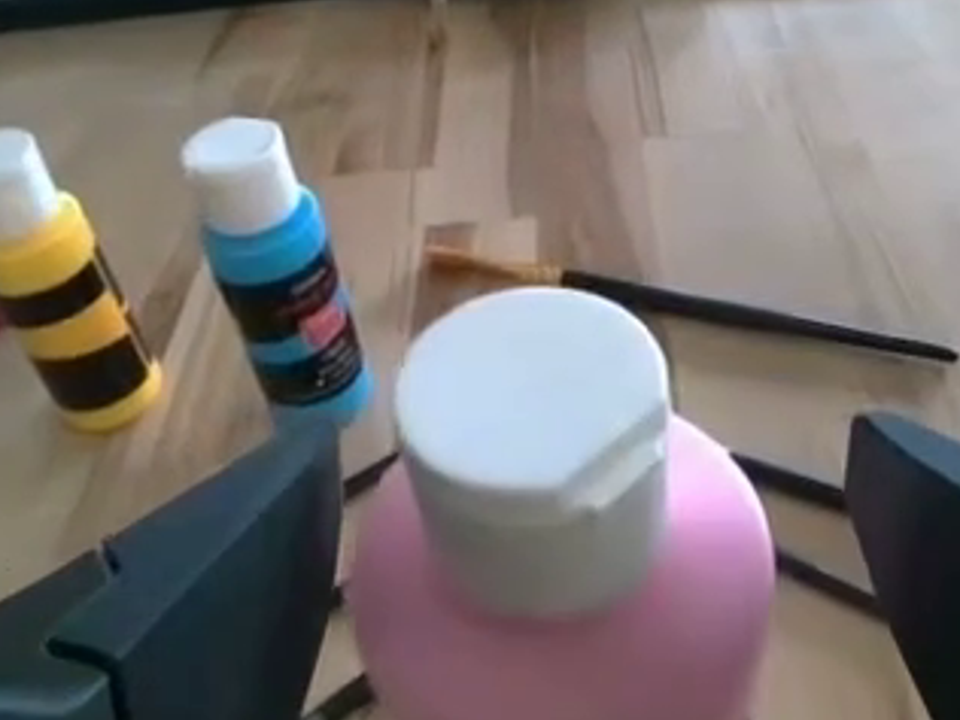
For an arm entering from the right edge of the camera's view, which of the pink bottle located at 557,596 or the yellow bottle located at 31,250 is first in line? -> the pink bottle
Would shifting the white cap located at 533,393 a little to the left in the picture bring it closer to the yellow bottle located at 31,250 there? -> yes
Reading the picture downward from its upper edge, which comes last, the pink bottle located at 557,596 or the yellow bottle located at 31,250? -> the pink bottle
If they were exactly equal in size, which would fill less of the frame: the yellow bottle located at 31,250 or the pink bottle located at 557,596? -> the yellow bottle
At a constant speed, which of the yellow bottle located at 31,250 or the white cap located at 533,393 would the camera reach sooner if heading straight for it? -> the white cap
Scanning the photo from top to bottom, do you reach the white cap located at 533,393 before the yellow bottle located at 31,250? -> no
